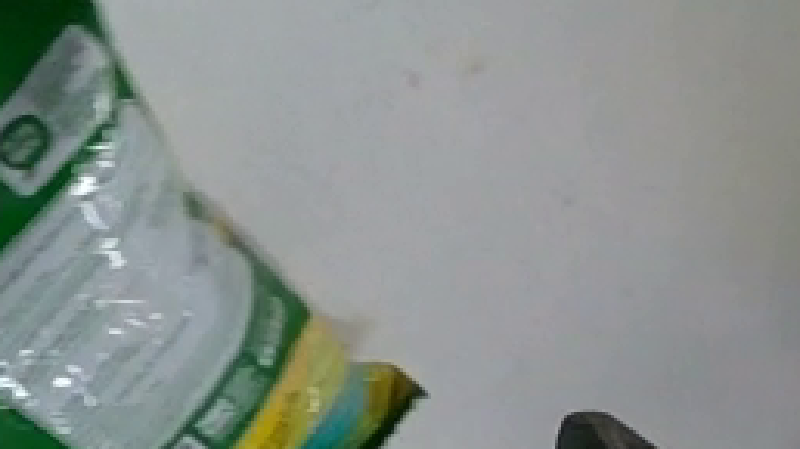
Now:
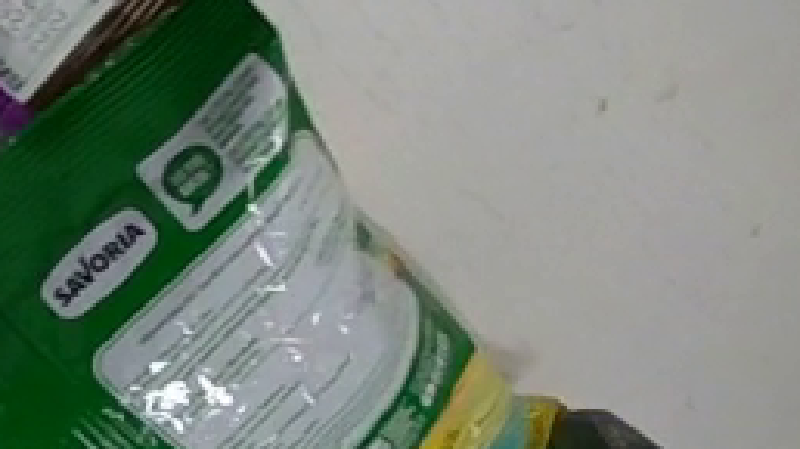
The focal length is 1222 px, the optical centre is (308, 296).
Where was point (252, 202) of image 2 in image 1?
[81, 167]
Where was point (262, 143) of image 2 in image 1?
[87, 109]
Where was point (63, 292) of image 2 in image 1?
out of view
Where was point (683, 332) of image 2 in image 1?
[509, 299]
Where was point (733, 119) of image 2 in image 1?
[537, 91]
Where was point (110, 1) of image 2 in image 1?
out of view
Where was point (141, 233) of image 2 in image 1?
out of view
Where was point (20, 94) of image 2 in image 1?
out of view
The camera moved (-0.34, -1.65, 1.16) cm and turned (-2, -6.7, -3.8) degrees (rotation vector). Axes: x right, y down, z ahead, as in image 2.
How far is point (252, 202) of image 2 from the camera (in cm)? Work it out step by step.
Same point in image 1: (81, 167)
Lens distortion: small
With the camera's turn undone = (81, 167) rotated by (2, 6.7, 3.8) degrees = (236, 116)
Disparity in y = 116 - 202 = -86 px
Pixels from centre = 116 - 296 = -180 px
Depth = (focal length * move down - pixels from centre * move ahead) / disparity = (1222 * (-1.65) - (-180) * 1.16) / (-86) = (-2016.3 - (-208.8)) / (-86) = -1807.5 / (-86) = 21.0 cm
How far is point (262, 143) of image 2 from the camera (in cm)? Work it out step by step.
Same point in image 1: (87, 109)
Lens distortion: small
With the camera's turn undone = (87, 109) rotated by (2, 6.7, 3.8) degrees = (245, 58)
Disparity in y = 58 - 143 = -85 px
Pixels from centre = 58 - 296 = -238 px
Depth = (focal length * move down - pixels from centre * move ahead) / disparity = (1222 * (-1.65) - (-238) * 1.16) / (-85) = (-2016.3 - (-276.08)) / (-85) = -1740.22 / (-85) = 20.5 cm
